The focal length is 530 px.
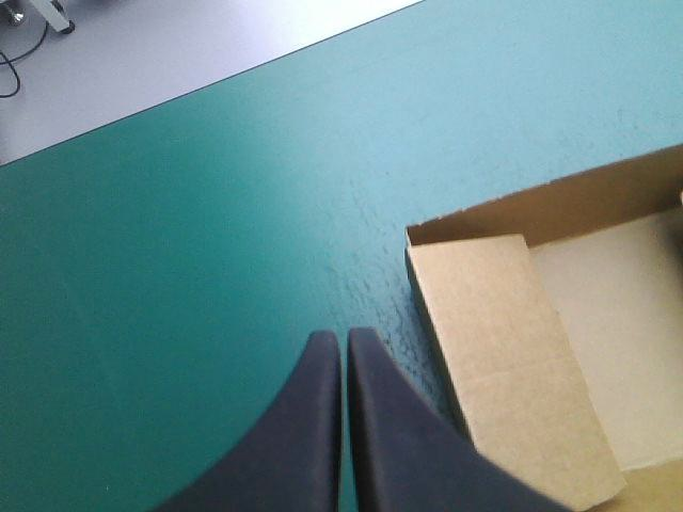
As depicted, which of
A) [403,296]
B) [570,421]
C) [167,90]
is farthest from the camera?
[167,90]

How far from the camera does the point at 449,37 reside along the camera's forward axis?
0.511 meters

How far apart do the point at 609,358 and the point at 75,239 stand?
0.469 metres

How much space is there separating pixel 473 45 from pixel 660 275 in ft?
0.852

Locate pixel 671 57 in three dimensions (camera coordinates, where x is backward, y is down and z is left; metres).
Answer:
(-0.469, -0.152, -0.294)

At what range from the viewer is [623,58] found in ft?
1.562

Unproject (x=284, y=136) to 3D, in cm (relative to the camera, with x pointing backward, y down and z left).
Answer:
(-50.4, -8.9, 5.1)

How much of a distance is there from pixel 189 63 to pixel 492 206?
111.8 cm

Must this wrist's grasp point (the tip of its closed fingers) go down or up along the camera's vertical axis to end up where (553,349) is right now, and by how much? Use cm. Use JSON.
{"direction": "down", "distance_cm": 4.7}

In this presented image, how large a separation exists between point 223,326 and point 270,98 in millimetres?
226

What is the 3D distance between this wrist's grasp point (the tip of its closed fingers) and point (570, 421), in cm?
26.7

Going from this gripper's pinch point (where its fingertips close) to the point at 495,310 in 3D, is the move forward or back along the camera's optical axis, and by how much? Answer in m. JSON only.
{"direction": "forward", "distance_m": 0.231}

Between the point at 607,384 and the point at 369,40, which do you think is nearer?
the point at 607,384

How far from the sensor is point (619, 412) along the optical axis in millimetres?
381

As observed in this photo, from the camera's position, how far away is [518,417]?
32.4cm

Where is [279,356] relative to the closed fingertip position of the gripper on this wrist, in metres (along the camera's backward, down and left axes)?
(-0.316, 0.074, 0.050)

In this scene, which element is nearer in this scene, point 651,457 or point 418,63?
point 651,457

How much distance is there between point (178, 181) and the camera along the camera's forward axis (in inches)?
19.88

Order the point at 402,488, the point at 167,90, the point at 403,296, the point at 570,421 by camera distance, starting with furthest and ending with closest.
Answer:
1. the point at 167,90
2. the point at 403,296
3. the point at 570,421
4. the point at 402,488

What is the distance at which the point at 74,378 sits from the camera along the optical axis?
455 millimetres

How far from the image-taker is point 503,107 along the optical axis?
1.570 ft

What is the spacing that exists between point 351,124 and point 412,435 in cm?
44.1

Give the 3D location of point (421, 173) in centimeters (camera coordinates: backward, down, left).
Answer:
(-47.0, -5.0, -7.4)

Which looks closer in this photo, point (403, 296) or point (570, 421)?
point (570, 421)

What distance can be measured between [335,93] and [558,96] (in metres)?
0.202

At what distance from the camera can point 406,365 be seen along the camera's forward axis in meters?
0.419

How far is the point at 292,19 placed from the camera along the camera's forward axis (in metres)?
1.279
